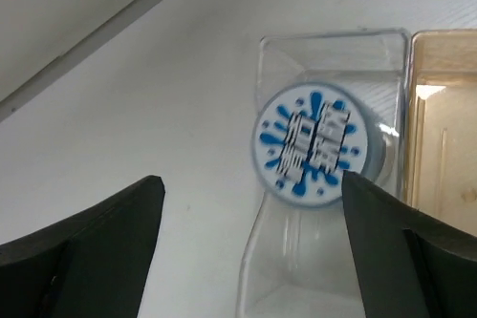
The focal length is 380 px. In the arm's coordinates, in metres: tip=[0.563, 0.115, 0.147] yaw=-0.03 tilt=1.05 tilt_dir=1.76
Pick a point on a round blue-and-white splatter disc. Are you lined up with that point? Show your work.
Round blue-and-white splatter disc: pixel (309, 133)
Spot straight below the gripper: (284, 182)
Error right in the picture ≈ 0.013 m
Error up in the picture ≈ 0.023 m
Picture right, in the arm's axes = (cos(yaw), sin(yaw)) = (cos(-0.03), sin(-0.03)) = (1.000, -0.030)
Picture up, in the arm's axes = (-sin(yaw), cos(yaw)) = (0.030, 1.000)
Move = error right * picture right + error up * picture up = 0.013 * (1.000, -0.030) + 0.023 * (0.030, 1.000) = (0.014, 0.023) m
New position = tip + move = (0.563, 0.115) + (0.014, 0.023) = (0.577, 0.138) m
Distance to move = sqrt(0.014^2 + 0.023^2) = 0.027 m
Lined up (within 0.02 m)? 0.027 >= 0.02, so no
